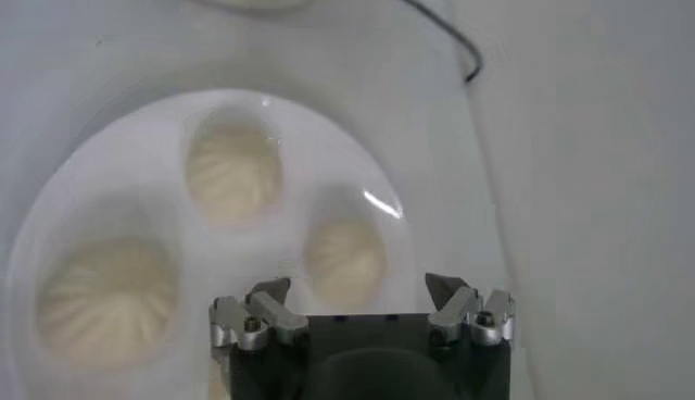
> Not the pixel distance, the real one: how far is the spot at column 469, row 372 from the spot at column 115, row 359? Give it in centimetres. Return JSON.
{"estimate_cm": 24.2}
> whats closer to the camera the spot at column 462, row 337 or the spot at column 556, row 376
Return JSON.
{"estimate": "spot at column 462, row 337"}
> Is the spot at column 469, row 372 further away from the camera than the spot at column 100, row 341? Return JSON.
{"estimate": false}
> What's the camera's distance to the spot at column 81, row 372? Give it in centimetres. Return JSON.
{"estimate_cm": 23.7}
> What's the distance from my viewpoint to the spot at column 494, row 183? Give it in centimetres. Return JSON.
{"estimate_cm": 50.0}
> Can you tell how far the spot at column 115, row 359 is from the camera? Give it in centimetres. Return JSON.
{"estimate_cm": 24.8}
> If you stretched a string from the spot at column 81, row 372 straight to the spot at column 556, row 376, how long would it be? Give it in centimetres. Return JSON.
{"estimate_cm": 47.7}
